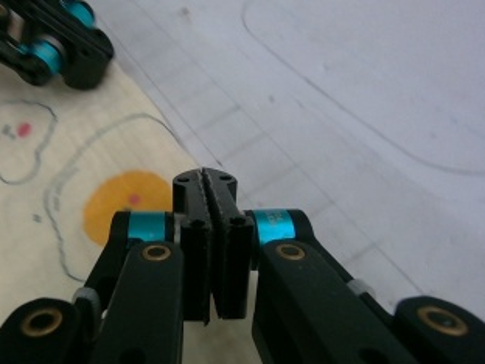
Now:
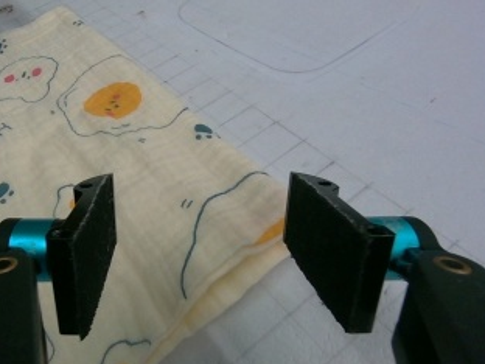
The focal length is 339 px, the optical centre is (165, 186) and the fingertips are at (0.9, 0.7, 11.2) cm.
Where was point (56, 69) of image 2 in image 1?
[51, 128]
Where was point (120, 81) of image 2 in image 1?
[142, 169]
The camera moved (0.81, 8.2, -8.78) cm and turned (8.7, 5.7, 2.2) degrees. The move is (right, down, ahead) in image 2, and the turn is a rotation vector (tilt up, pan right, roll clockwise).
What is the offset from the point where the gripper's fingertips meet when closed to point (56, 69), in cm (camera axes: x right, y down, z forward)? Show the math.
Match in image 1: (51, 128)
Lens distortion: small
With the camera's turn undone = (51, 128) rotated by (-8.7, -5.7, -2.2) degrees = (13, 184)
Parallax in y = 184 - 69 = 115 px
Pixels from centre = 184 - 186 = -2 px
Depth = (focal length * move down - pixels from centre * move ahead) / parallax = (339 * 8.2 - (-2) * (-8.78)) / 115 = (2779.8 - 17.56) / 115 = 2762.24 / 115 = 24.0 cm
Right of the camera = (x - centre x) * depth / focal length = (56 - 165) * 24.0 / 339 = -7.7 cm
Down from the camera = (y - centre y) * depth / focal length = (69 - 186) * 24.0 / 339 = -8.3 cm
From the fingertips = (right, down, depth) - fingertips = (-7.7, -8.3, 24.0) - (0.9, 0.7, 11.2) = (-8.6, -9.0, 12.8) cm
If I closed now, would that point be between the fingertips? no
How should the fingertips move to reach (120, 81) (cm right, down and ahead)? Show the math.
Match in image 1: (142, 169)
Lens distortion: small
With the camera's turn undone = (142, 169) rotated by (-8.7, -5.7, -2.2) degrees = (108, 222)
Parallax in y = 222 - 81 = 141 px
Pixels from centre = 222 - 186 = 36 px
Depth = (focal length * move down - pixels from centre * move ahead) / parallax = (339 * 8.2 - 36 * (-8.78)) / 141 = (2779.8 - (-316.08)) / 141 = 3095.88 / 141 = 22.0 cm
Right of the camera = (x - centre x) * depth / focal length = (120 - 165) * 22.0 / 339 = -2.9 cm
Down from the camera = (y - centre y) * depth / focal length = (81 - 186) * 22.0 / 339 = -6.8 cm
From the fingertips = (right, down, depth) - fingertips = (-2.9, -6.8, 22.0) - (0.9, 0.7, 11.2) = (-3.8, -7.5, 10.8) cm
If I closed now, would that point be between the fingertips? no
